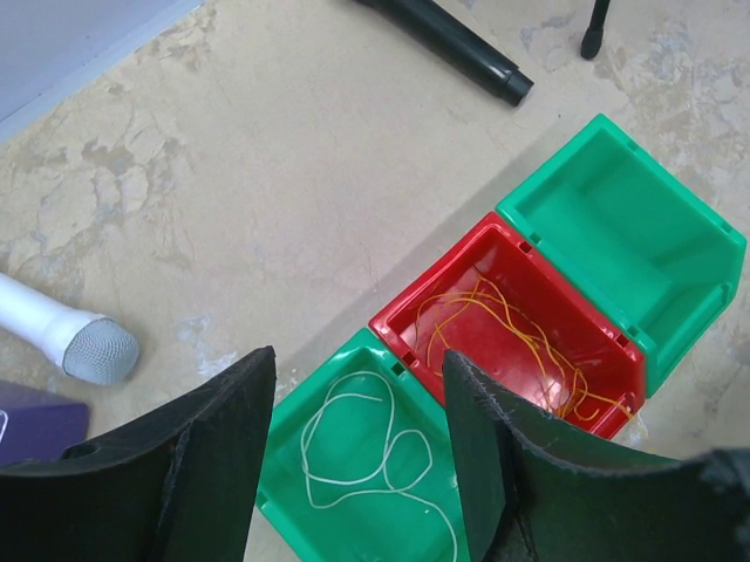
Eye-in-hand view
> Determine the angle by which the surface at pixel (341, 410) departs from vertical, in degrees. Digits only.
88
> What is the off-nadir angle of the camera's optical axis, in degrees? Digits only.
15
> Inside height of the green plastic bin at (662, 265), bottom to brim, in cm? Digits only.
7.8
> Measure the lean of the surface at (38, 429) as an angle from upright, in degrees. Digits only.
10
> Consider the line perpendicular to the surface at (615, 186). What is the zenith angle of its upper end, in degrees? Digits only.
90
